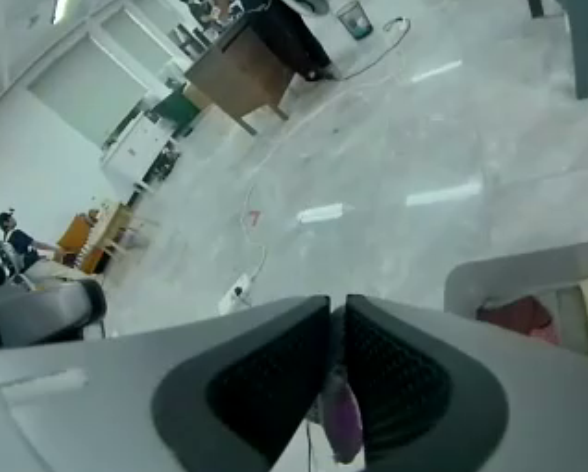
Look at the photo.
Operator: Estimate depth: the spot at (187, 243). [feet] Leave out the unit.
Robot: 7.3
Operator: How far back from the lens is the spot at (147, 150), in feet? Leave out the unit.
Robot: 16.0
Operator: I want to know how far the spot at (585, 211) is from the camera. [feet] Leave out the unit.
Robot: 1.7
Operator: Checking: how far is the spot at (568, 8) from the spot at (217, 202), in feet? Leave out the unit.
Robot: 7.5
